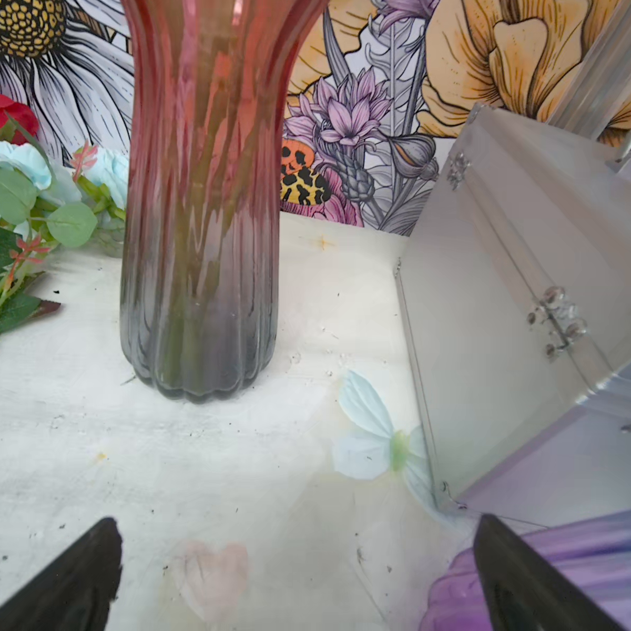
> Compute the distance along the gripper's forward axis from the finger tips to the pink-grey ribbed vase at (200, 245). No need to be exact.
Approximately 10 cm.
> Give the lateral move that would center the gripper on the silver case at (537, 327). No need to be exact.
12 cm right.
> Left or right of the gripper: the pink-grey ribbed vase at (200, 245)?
Pretty sure it's left.
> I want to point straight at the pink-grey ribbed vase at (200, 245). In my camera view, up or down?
Shift up.
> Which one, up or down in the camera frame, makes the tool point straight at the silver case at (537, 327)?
Head up to aim at the silver case at (537, 327).
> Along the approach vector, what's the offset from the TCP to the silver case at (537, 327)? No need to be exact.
About 9 cm, forward only.
